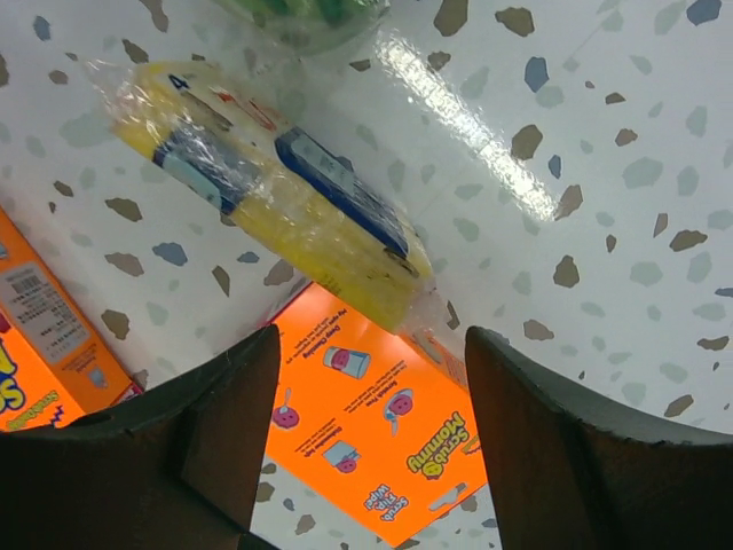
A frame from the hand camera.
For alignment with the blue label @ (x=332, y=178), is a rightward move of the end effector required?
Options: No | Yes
No
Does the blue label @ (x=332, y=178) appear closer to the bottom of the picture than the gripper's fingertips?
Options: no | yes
no
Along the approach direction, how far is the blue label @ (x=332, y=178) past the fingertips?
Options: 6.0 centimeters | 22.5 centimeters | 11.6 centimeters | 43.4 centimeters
6.0 centimeters
